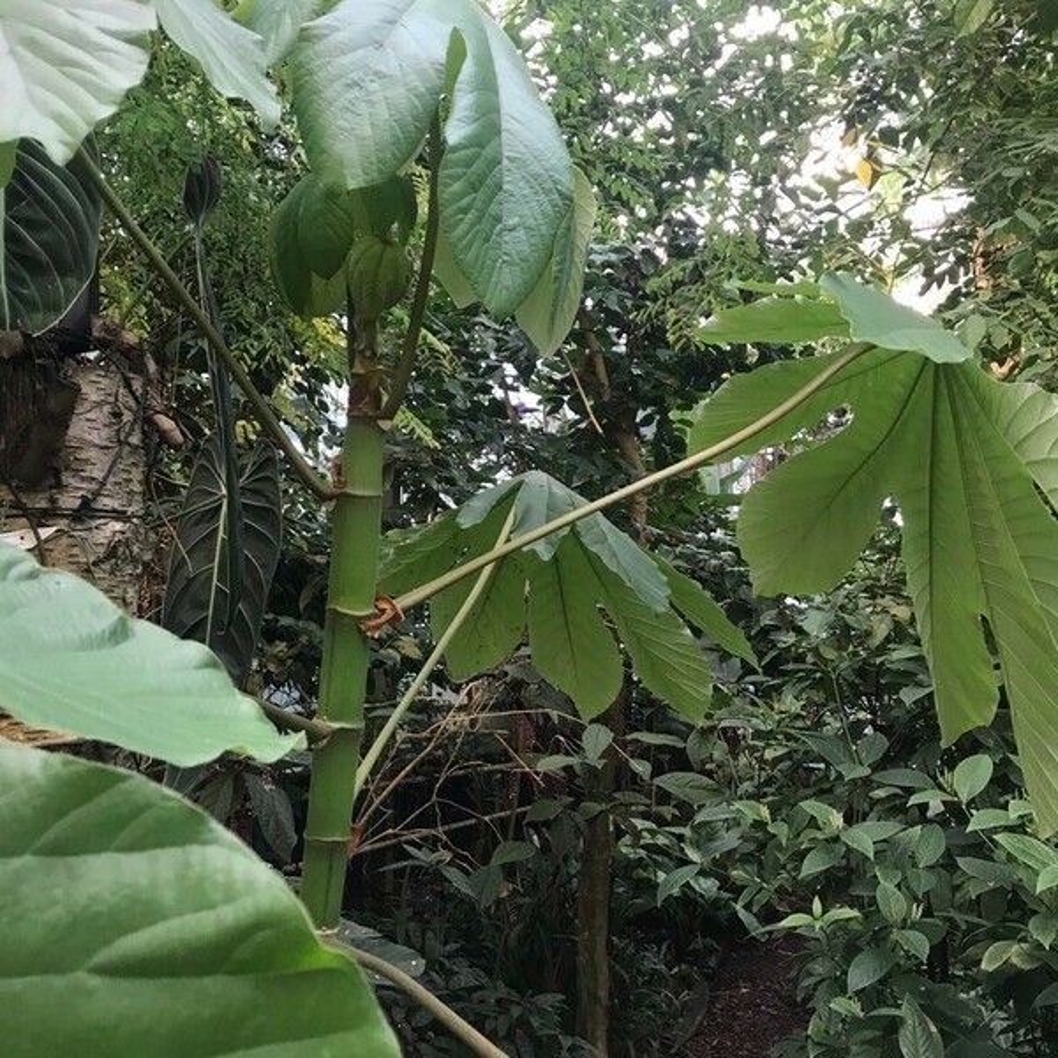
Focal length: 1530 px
Give me the direct distance from the segmented green trunk at (344, 672) to the thin branch at (628, 489). Answer in m. Just the number. -> 0.33
wondering how long the thin branch at (628, 489) is
Answer in m. Just the number. -> 0.53
Width across the segmented green trunk at (344, 672), please. Answer in m. Just the number. -> 0.04
